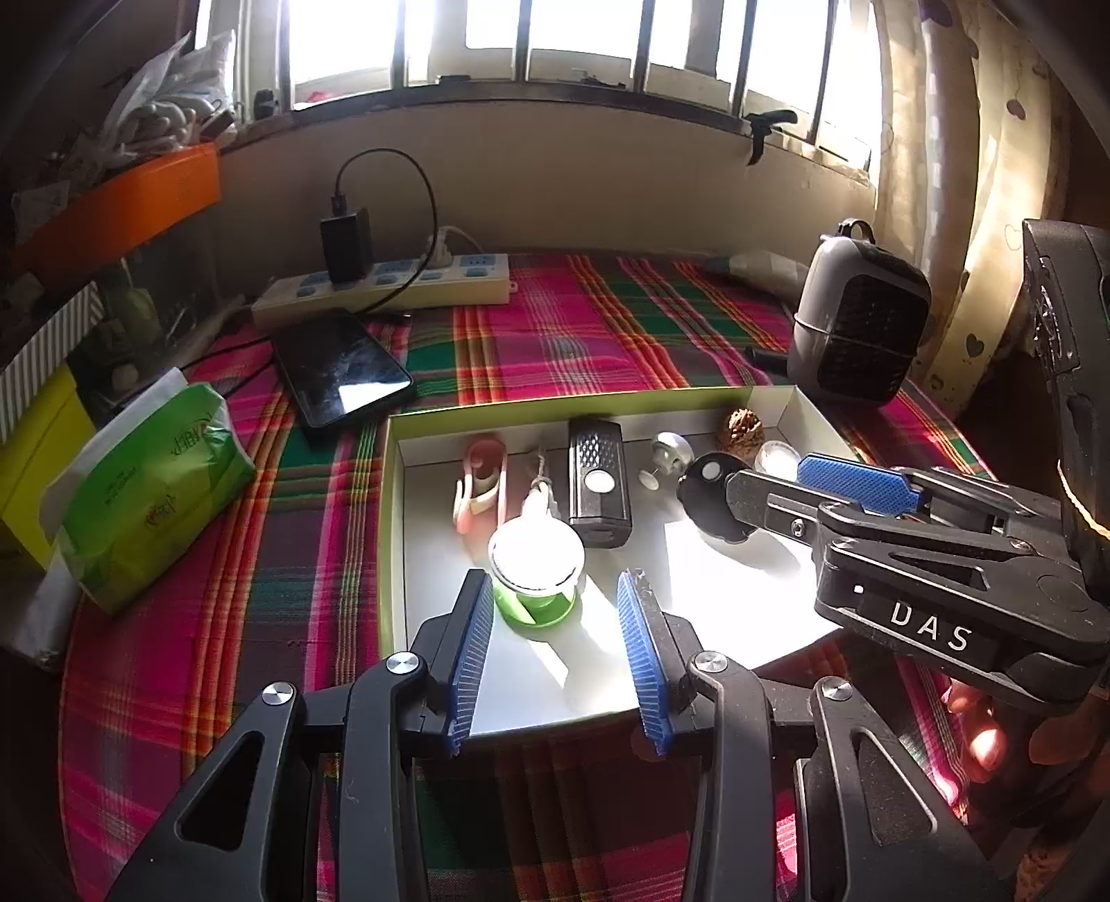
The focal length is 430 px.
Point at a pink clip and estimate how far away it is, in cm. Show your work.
Position in the image: (479, 486)
Endpoints: (456, 485), (505, 485)
Size in the image = 505 - 456 = 49 px
Physical size ≈ 2.2 cm
Distance = focal length × physical size / size in the image = 430 × 2.2 / 49 = 19.3 cm
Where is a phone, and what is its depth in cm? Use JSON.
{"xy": [337, 374], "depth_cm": 26.1}
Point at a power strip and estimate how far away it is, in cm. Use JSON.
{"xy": [472, 279], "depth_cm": 34.1}
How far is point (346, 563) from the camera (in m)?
0.177
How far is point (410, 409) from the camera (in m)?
0.252
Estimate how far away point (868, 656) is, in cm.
15.3
